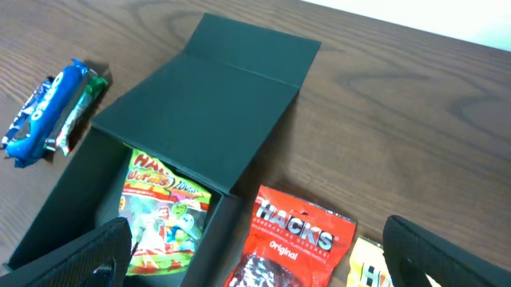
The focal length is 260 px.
Approaching the red packet at (300, 235) to sweep it over to the blue Cadbury Dairy Milk bar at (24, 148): come at it from the left or right, in camera terms?

right

A hand reaching in from which edge of the photo is less likely to knock the blue Cadbury Dairy Milk bar, left or right?

right

